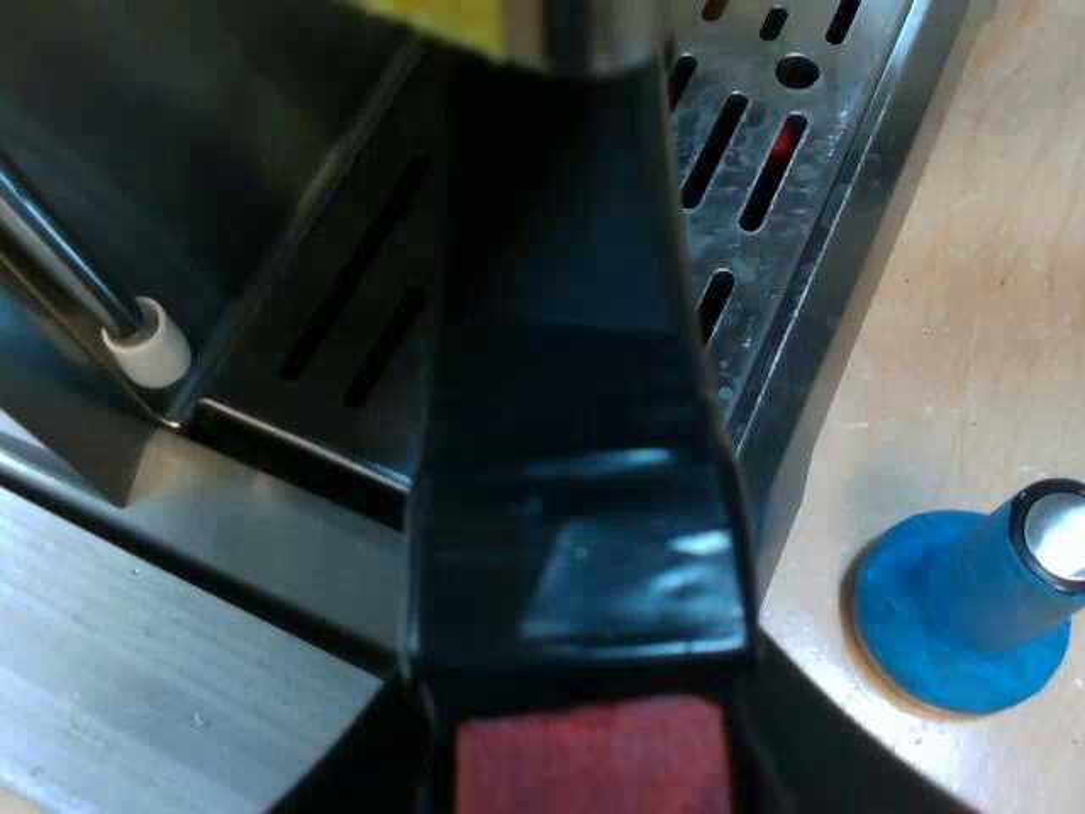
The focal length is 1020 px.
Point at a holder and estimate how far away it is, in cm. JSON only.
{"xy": [594, 26], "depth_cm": 10.4}
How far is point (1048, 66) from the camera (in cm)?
33.8
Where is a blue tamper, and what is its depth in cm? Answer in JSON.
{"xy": [967, 594], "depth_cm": 22.6}
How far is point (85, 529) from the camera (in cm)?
22.9
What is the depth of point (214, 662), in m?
0.216
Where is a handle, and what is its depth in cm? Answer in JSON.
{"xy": [577, 424], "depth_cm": 8.5}
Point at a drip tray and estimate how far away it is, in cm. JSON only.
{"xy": [797, 153], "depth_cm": 25.7}
